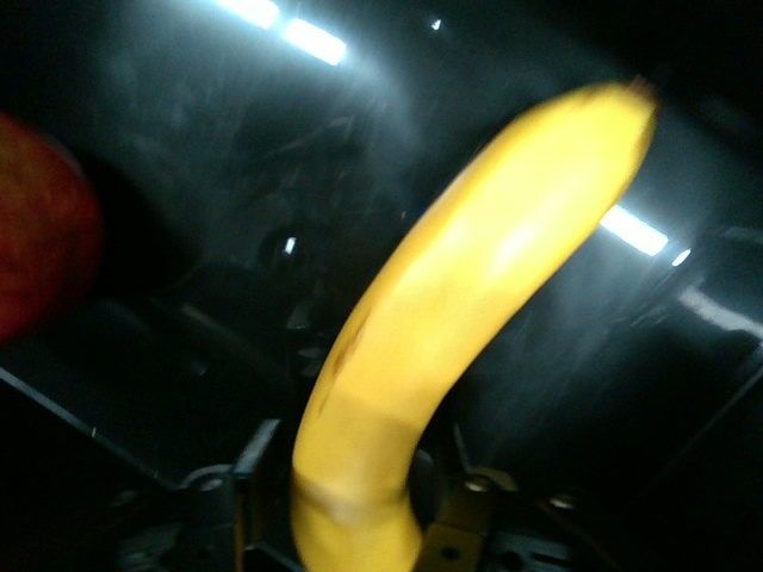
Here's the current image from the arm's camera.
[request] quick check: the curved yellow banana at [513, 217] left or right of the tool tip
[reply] Right, that's it.
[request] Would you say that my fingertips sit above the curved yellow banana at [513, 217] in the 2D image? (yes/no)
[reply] No.
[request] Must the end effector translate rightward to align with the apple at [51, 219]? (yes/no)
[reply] No
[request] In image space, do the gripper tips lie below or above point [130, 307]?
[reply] In the image, the gripper tips are below point [130, 307].
